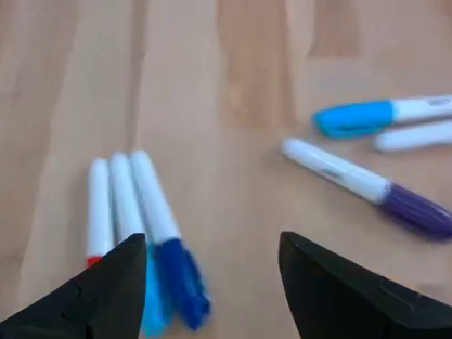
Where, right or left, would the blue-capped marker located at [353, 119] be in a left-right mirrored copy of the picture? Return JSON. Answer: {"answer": "left"}
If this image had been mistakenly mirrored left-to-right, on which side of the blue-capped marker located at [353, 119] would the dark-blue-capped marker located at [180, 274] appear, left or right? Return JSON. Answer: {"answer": "right"}
